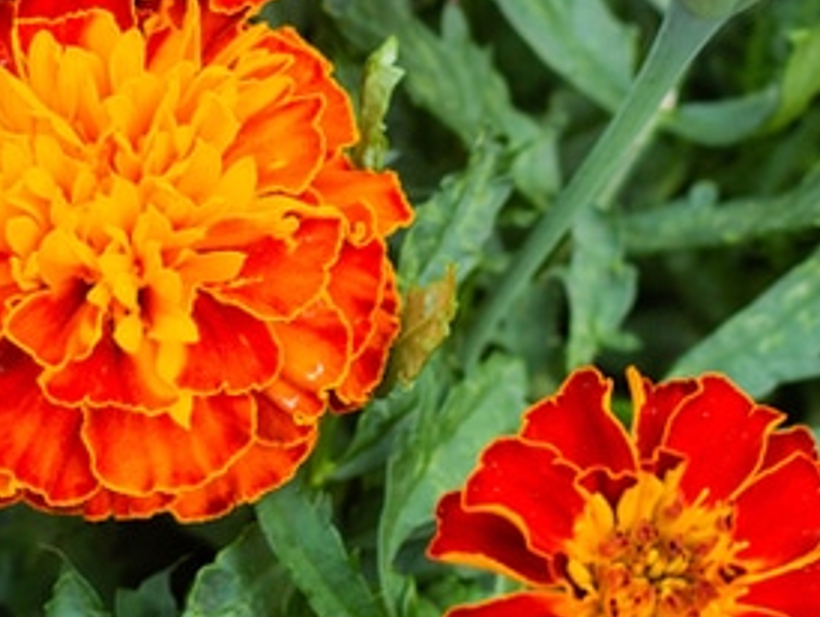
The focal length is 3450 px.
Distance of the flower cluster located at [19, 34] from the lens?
0.279 metres.
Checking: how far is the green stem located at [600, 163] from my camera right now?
0.291 metres.
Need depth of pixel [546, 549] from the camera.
0.277 metres.
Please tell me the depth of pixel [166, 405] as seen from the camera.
0.269 metres.
